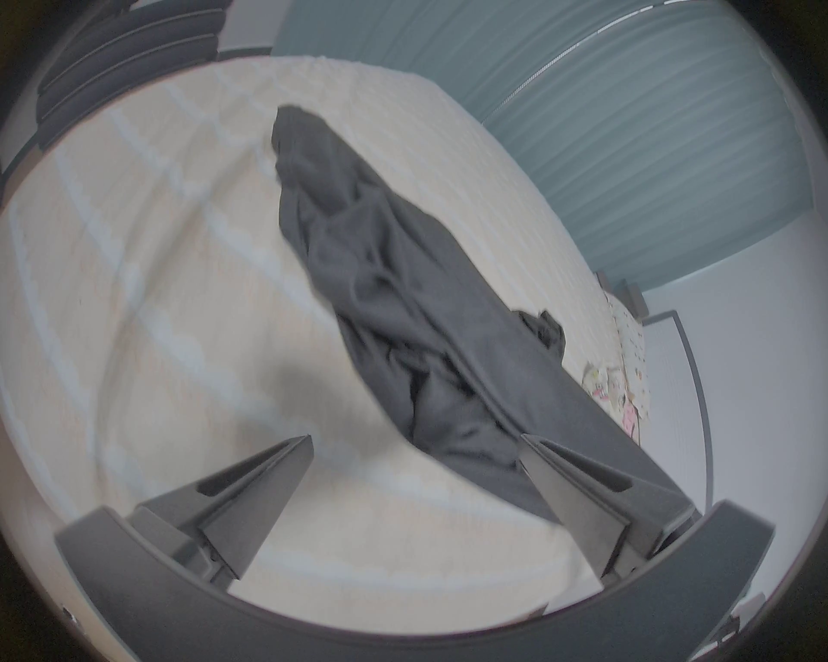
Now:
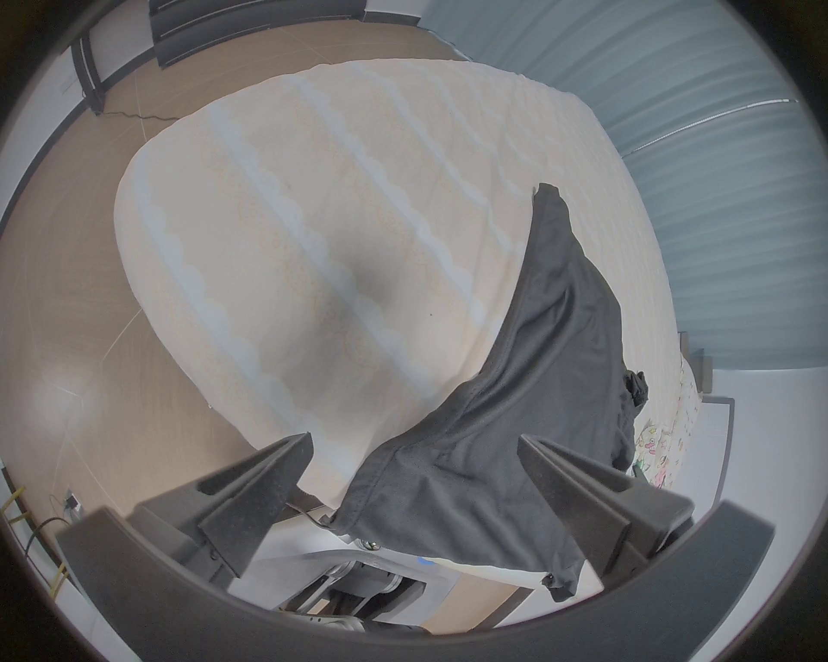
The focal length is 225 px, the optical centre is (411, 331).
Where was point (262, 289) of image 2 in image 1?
out of view
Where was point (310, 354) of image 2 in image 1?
out of view
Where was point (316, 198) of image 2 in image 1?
out of view
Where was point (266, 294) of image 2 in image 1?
out of view
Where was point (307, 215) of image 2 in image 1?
out of view
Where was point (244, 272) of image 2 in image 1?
out of view
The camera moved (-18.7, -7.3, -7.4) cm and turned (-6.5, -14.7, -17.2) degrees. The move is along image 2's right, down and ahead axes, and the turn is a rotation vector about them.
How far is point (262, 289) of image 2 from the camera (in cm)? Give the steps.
Match in image 1: out of view, so can't triangulate
Depth by eye ≈ 12.0 cm
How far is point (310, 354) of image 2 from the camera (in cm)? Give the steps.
Match in image 1: out of view, so can't triangulate
Depth by eye ≈ 13.0 cm
